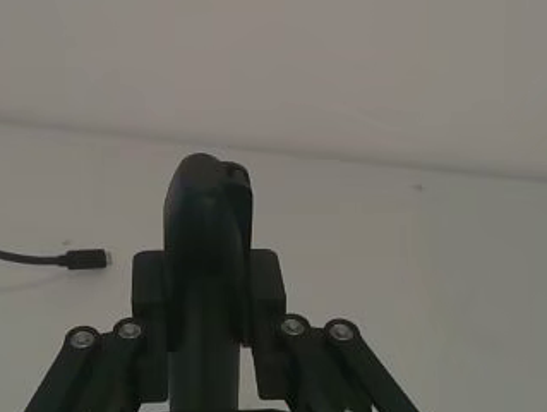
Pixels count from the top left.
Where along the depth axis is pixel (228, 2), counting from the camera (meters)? About 0.517 meters from the camera.
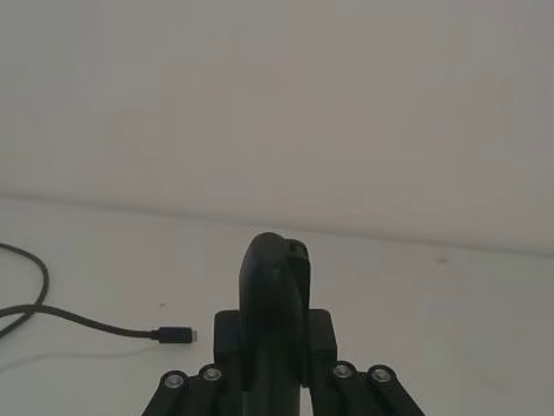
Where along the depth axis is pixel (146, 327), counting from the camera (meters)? About 0.420 meters from the camera.
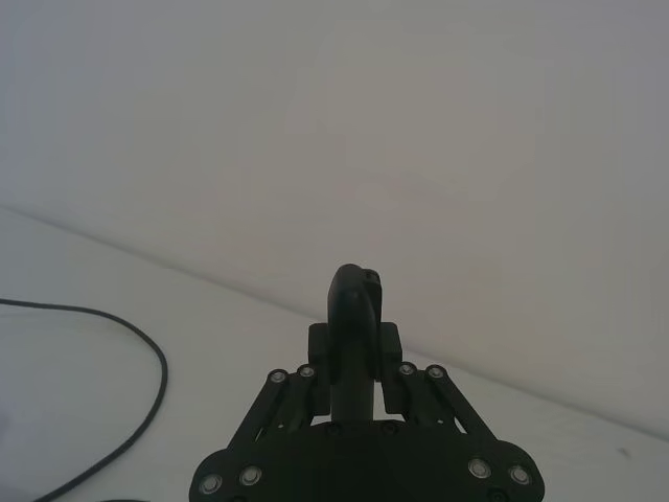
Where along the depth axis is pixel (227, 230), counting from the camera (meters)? About 0.460 meters from the camera.
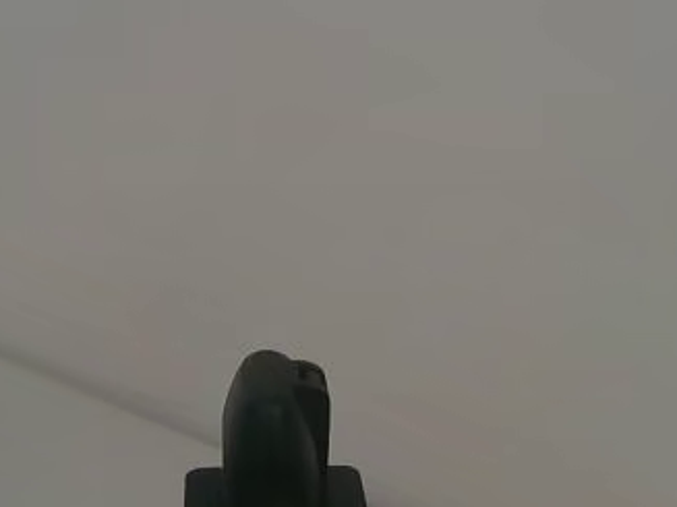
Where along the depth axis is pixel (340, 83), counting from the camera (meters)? About 0.343 meters from the camera.
